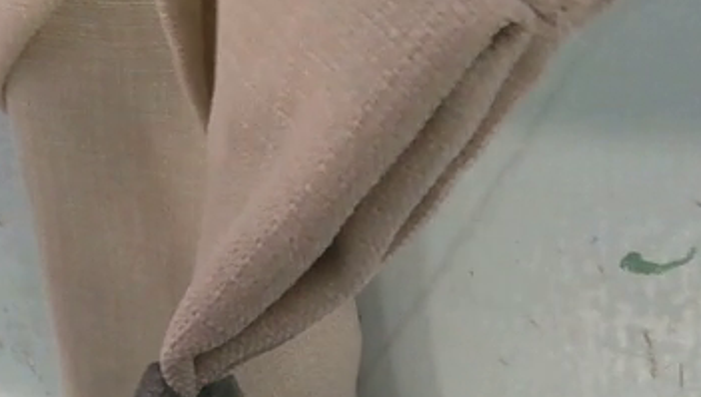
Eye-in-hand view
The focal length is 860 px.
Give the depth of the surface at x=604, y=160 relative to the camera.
156 mm
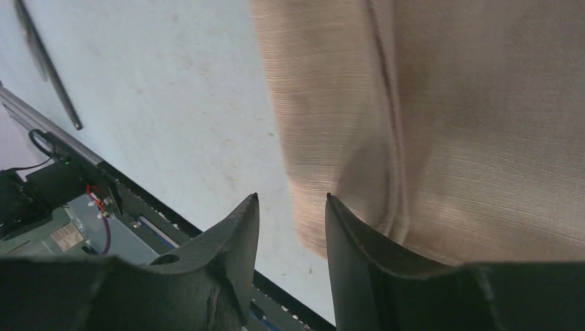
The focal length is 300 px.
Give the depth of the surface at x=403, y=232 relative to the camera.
154 mm
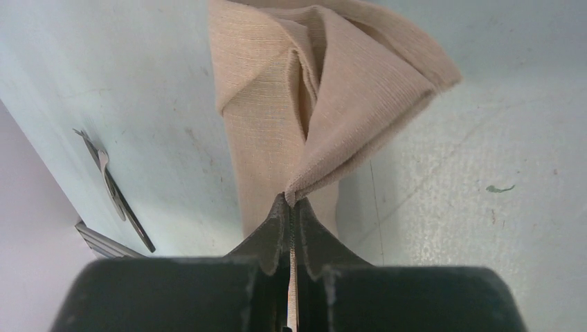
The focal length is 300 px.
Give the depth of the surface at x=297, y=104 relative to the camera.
176 mm
